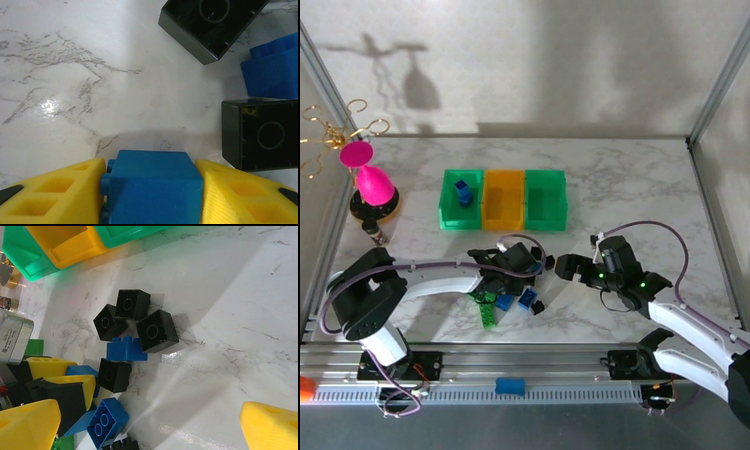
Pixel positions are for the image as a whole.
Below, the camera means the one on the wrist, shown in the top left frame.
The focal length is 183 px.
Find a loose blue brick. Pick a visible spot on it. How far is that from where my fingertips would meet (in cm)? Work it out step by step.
Where the fingertips would meet: at (150, 168), depth ≈ 9.5 cm
Loose blue brick: at (272, 70), depth ≈ 7.6 cm
Forward = object depth − fingertip depth = 7.6 − 9.5 = -1.9 cm
Right of the fingertips ≈ 5.2 cm
Down from the fingertips ≈ -4.7 cm
Straight-line distance = √(forward² + right² + down²) = √((-1.9)² + 5.2² + (-4.7)²) = 7.3 cm
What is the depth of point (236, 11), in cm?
7.5
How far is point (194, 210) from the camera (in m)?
0.075
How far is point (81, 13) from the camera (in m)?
0.093
